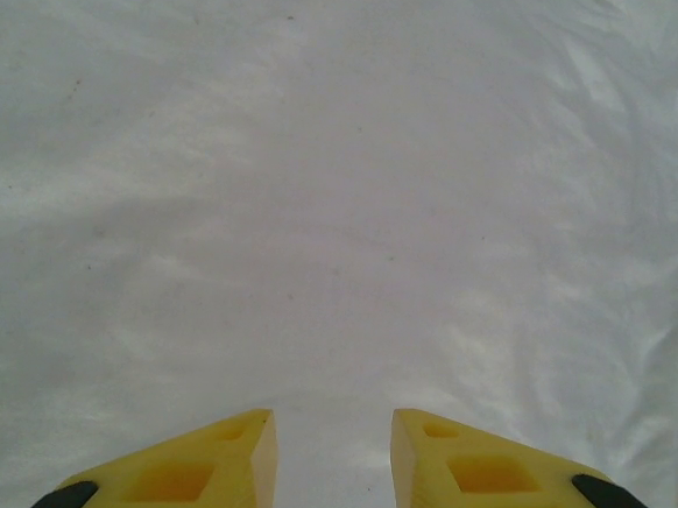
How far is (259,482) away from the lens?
0.248 feet

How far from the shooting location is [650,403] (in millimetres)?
316

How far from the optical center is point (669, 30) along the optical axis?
1.312 feet

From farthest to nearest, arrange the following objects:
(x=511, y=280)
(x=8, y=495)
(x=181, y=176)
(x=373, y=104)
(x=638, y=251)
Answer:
(x=638, y=251) > (x=511, y=280) > (x=373, y=104) > (x=181, y=176) > (x=8, y=495)

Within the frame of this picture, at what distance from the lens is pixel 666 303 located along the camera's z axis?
34.3cm

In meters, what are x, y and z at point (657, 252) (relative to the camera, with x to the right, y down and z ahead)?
(0.238, -0.001, 0.346)

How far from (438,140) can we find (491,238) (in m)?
0.063

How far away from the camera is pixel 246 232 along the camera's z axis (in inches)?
7.53

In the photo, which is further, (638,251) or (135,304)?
(638,251)

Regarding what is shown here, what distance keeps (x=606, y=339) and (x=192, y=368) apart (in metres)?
0.264

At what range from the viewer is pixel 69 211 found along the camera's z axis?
0.160 m

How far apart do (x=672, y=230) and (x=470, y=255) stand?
219mm

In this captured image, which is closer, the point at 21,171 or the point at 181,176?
the point at 21,171

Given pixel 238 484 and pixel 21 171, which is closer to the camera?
pixel 238 484

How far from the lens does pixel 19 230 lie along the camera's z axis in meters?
0.152

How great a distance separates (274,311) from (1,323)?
96 millimetres

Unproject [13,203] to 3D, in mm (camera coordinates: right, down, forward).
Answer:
(-111, -17, 152)

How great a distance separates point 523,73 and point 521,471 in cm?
28.7

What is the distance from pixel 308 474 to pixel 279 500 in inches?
0.60

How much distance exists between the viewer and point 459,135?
0.260m

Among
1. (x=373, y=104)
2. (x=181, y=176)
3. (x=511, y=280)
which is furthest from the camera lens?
(x=511, y=280)

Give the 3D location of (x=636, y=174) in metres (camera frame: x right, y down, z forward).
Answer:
(0.222, -0.060, 0.346)

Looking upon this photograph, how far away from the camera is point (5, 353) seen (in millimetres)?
145
